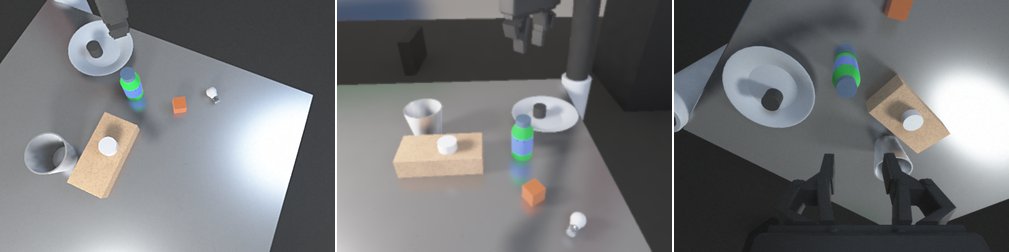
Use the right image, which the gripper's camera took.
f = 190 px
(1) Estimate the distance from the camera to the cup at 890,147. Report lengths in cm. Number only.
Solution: 39.8
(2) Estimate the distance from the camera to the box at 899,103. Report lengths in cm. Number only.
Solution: 33.4
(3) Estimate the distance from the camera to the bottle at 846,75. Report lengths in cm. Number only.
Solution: 26.2
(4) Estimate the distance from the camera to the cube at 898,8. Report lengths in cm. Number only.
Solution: 25.8
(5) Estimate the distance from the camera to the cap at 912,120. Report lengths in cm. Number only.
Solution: 33.5
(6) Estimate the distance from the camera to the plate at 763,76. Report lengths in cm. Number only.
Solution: 34.2
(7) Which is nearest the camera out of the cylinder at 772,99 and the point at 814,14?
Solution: point at 814,14
